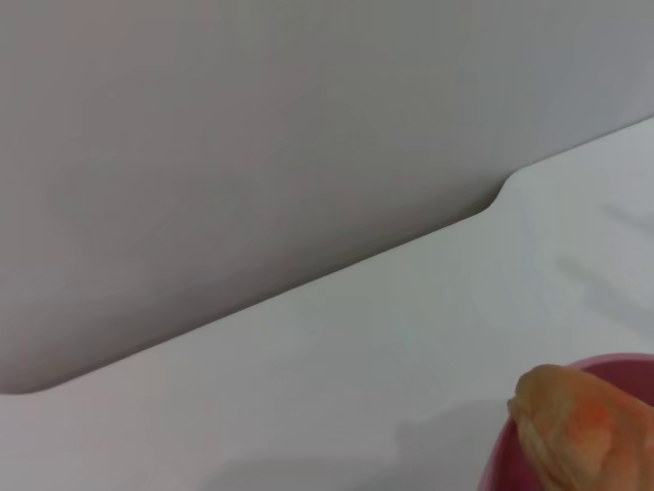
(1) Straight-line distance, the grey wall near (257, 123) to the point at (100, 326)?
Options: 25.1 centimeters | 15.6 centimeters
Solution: 15.6 centimeters
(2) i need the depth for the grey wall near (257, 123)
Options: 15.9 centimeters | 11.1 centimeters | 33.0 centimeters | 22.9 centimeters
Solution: 33.0 centimeters
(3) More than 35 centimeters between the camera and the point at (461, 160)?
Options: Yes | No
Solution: Yes
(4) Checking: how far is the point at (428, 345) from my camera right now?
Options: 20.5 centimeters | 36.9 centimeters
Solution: 36.9 centimeters
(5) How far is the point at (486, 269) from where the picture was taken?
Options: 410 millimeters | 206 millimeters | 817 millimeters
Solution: 410 millimeters
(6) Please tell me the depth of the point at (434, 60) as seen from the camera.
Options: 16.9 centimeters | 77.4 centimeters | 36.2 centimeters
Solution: 36.2 centimeters
